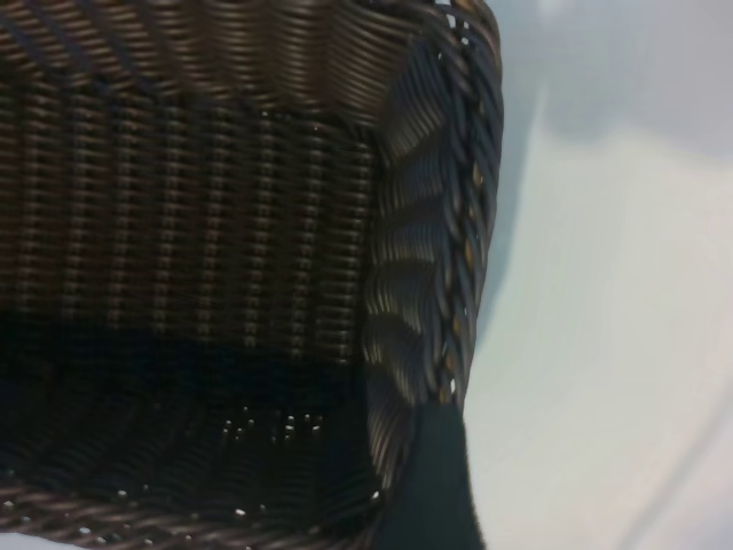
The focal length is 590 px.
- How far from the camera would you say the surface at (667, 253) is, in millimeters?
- Looks like 277 millimeters.
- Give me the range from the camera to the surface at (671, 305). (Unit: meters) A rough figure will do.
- About 0.28 meters.
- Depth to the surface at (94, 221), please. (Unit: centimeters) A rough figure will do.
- I'd say 27 centimeters.
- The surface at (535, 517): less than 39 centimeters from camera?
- Yes
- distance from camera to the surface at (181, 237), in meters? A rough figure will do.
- That's 0.27 meters.
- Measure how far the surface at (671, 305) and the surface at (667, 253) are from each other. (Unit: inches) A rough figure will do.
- Approximately 1 inch.
